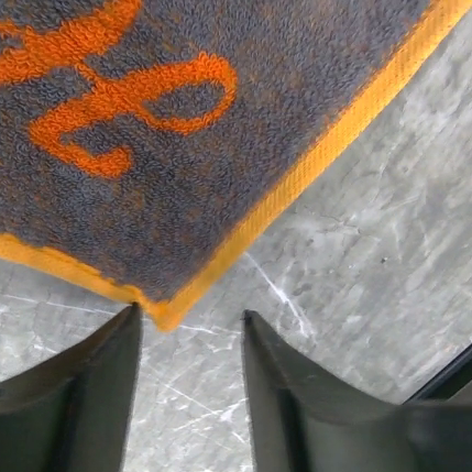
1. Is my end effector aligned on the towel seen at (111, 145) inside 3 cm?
No
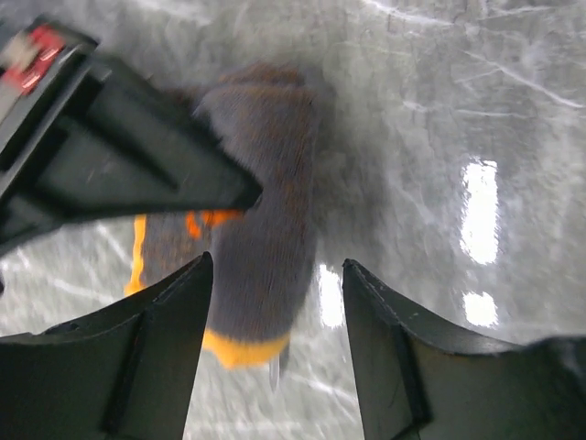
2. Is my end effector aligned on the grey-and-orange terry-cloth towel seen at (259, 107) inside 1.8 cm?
No
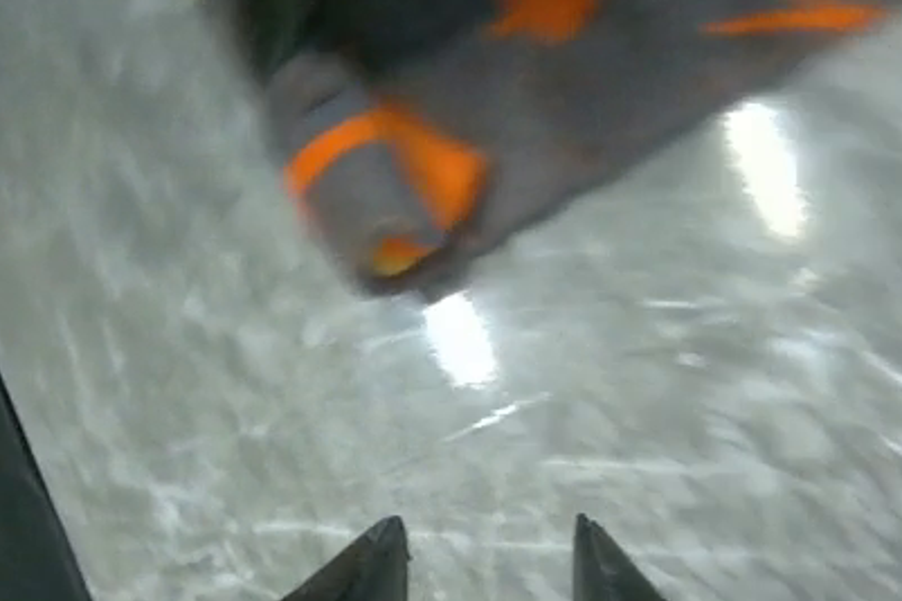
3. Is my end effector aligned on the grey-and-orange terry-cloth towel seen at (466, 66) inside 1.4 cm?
No
